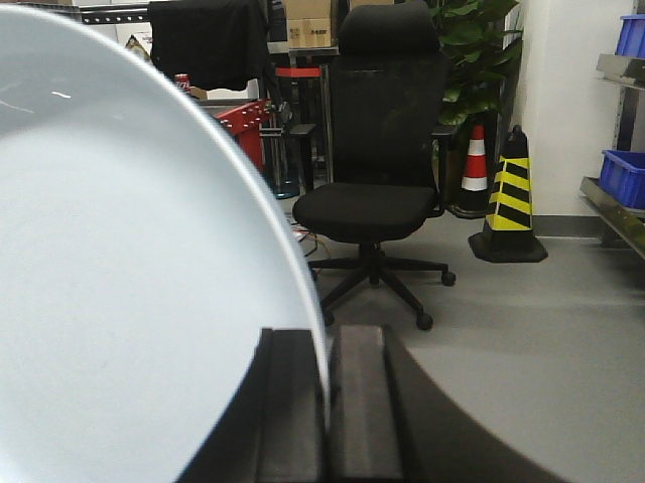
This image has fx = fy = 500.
Euclidean the pale blue-white plate at column 131, row 252–the spot at pixel column 294, row 399: 93mm
the spot at pixel column 118, row 133 minus the spot at pixel column 294, row 399 depth: 65mm
distance camera to the pale blue-white plate at column 131, row 252: 158mm
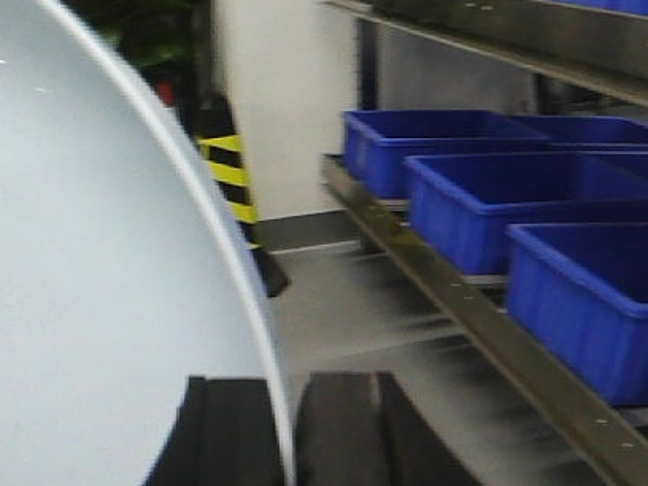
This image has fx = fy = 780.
Euclidean the spot at pixel column 599, row 383–the spot at pixel column 521, row 183: 836mm
the spot at pixel column 324, row 256 minus the spot at pixel column 521, row 183 depth: 670mm
distance camera to the spot at pixel column 254, row 300: 115mm
